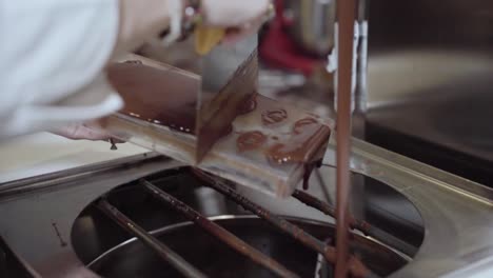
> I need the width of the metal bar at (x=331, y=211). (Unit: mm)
12
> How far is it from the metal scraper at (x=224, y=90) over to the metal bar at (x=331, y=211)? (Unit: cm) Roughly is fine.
25
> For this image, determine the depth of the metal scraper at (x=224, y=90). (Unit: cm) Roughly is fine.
116
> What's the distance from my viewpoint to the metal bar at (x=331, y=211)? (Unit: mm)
1305
